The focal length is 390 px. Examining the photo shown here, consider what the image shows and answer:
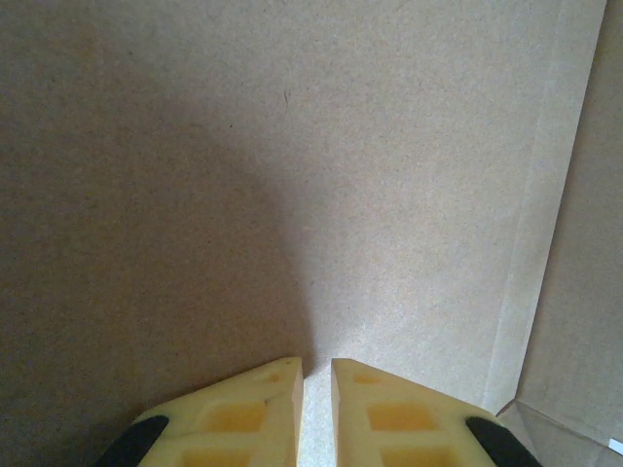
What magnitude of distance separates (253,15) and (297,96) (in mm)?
16

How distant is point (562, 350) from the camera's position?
212 millimetres

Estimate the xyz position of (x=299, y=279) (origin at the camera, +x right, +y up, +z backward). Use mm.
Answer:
(-2, -10, -86)

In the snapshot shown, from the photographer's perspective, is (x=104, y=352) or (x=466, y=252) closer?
(x=104, y=352)

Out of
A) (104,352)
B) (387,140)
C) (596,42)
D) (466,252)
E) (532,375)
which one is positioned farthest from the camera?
(532,375)

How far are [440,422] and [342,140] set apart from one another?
0.058 metres

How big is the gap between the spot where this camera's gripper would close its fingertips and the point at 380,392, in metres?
0.025

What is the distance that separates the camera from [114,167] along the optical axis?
5.6cm

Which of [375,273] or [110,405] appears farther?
[375,273]

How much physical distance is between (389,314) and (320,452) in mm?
44

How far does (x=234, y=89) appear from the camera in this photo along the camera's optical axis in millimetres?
65

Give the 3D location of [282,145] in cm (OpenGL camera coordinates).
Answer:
(-0.5, 1.7, -7.4)

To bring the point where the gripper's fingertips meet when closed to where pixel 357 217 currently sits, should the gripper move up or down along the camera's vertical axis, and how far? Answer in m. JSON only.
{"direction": "up", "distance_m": 0.039}

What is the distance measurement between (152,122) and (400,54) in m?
0.060

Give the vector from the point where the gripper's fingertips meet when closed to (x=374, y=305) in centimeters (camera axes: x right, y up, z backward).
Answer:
(1.7, 1.4, -1.5)

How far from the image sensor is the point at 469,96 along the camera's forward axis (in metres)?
0.114

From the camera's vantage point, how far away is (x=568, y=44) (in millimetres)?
151

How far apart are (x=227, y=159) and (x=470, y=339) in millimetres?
139

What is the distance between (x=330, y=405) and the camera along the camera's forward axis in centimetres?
10.6

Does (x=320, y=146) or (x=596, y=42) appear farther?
(x=596, y=42)

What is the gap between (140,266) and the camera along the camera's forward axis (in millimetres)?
61

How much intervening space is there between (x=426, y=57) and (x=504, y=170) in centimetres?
6.6

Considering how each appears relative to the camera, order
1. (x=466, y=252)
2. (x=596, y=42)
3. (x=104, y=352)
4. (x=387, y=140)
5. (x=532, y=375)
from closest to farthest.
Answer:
(x=104, y=352) < (x=387, y=140) < (x=466, y=252) < (x=596, y=42) < (x=532, y=375)

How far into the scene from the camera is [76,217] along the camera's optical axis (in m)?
0.054

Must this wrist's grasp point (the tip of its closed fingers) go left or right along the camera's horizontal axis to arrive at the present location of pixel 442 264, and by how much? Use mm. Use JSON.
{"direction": "right", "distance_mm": 43}

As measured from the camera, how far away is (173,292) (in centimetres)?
6.6

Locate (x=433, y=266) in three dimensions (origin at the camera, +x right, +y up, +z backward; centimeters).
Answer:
(4.0, -1.0, -12.4)
